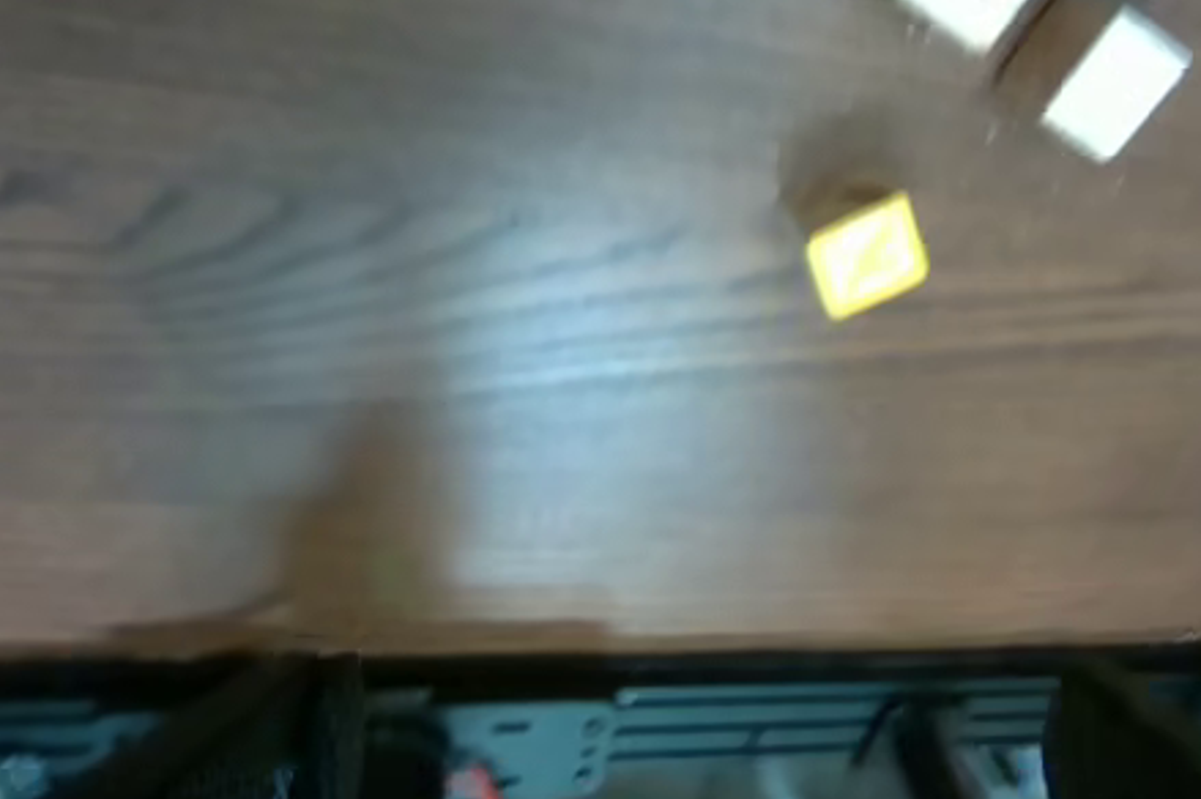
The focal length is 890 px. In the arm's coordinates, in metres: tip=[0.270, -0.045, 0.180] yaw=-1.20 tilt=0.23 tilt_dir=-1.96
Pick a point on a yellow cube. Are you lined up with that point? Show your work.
Yellow cube: pixel (865, 255)
Where the gripper would land: (555, 122)
Error right in the picture ≈ 0.085 m
Error up in the picture ≈ -0.033 m
Picture right, in the arm's axes = (cos(yaw), sin(yaw)) = (cos(-1.20), sin(-1.20)) = (0.362, -0.932)
Picture up, in the arm's axes = (-sin(yaw), cos(yaw)) = (0.932, 0.362)
Move = error right × picture right + error up × picture up = 0.085 × (0.362, -0.932) + (-0.033) × (0.932, 0.362) = (0.000, -0.091) m
New position = tip + move = (0.270, -0.045) + (0.000, -0.091) = (0.270, -0.136) m
Length of the move = √(0.000² + (-0.091)²) = 0.091 m
Lined up (within 0.02 m)? 0.091 ≥ 0.02, so no
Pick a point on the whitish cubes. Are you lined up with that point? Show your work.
Whitish cubes: pixel (1112, 80)
Where the gripper would land: (555, 122)
Error right in the picture ≈ 0.147 m
Error up in the picture ≈ 0.015 m
Picture right, in the arm's axes = (cos(yaw), sin(yaw)) = (cos(-1.20), sin(-1.20)) = (0.362, -0.932)
Picture up, in the arm's axes = (-sin(yaw), cos(yaw)) = (0.932, 0.362)
Move = error right × picture right + error up × picture up = 0.147 × (0.362, -0.932) + 0.015 × (0.932, 0.362) = (0.067, -0.132) m
New position = tip + move = (0.270, -0.045) + (0.067, -0.132) = (0.337, -0.177) m
Length of the move = √(0.067² + (-0.132)²) = 0.148 m
Lined up (within 0.02 m)? 0.148 ≥ 0.02, so no
